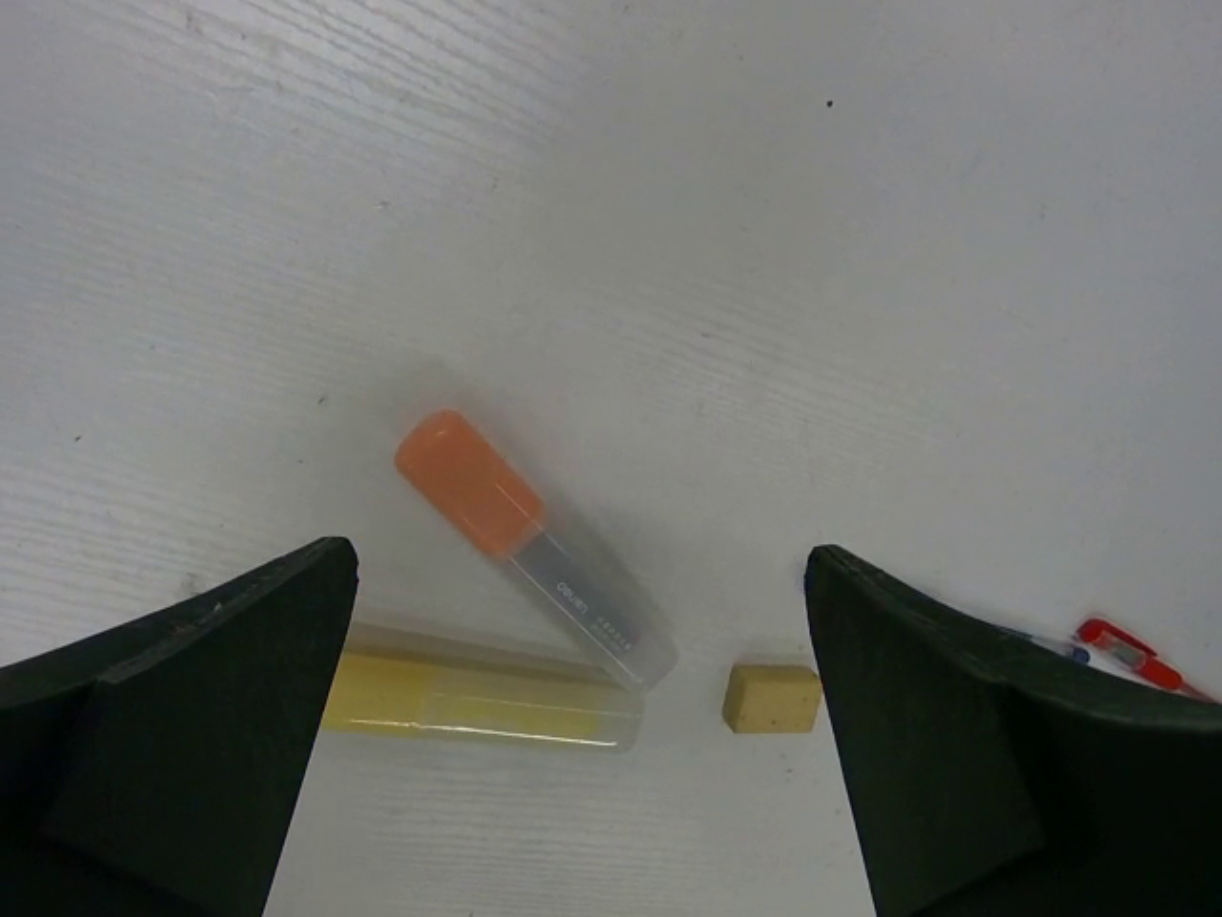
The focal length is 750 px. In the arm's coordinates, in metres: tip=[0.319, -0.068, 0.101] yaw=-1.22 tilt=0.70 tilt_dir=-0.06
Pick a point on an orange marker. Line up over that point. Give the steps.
Orange marker: at (443, 457)
Where the gripper would land: (506, 471)
Gap right in the picture ≈ -0.018 m
Gap up in the picture ≈ 0.006 m
Picture right, in the arm's axes = (cos(yaw), sin(yaw)) = (cos(-1.22), sin(-1.22)) = (0.344, -0.939)
Picture up, in the arm's axes = (-sin(yaw), cos(yaw)) = (0.939, 0.344)
Move = gap right × picture right + gap up × picture up = -0.018 × (0.344, -0.939) + 0.006 × (0.939, 0.344) = (-0.001, 0.019) m
Target = tip + move = (0.319, -0.068) + (-0.001, 0.019) = (0.318, -0.049) m
Length of the move = √((-0.001)² + 0.019²) = 0.019 m
Lined up to begin with (within 0.02 m)? 0.019 < 0.02, so yes
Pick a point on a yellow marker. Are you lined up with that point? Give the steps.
Yellow marker: at (384, 696)
Where the gripper would land: (506, 471)
Gap right in the picture ≈ -0.039 m
Gap up in the picture ≈ -0.069 m
Picture right, in the arm's axes = (cos(yaw), sin(yaw)) = (cos(-1.22), sin(-1.22)) = (0.344, -0.939)
Picture up, in the arm's axes = (-sin(yaw), cos(yaw)) = (0.939, 0.344)
Move = gap right × picture right + gap up × picture up = -0.039 × (0.344, -0.939) + (-0.069) × (0.939, 0.344) = (-0.078, 0.013) m
Target = tip + move = (0.319, -0.068) + (-0.078, 0.013) = (0.241, -0.055) m
Length of the move = √((-0.078)² + 0.013²) = 0.079 m
Lined up (within 0.02 m)? 0.079 ≥ 0.02, so no
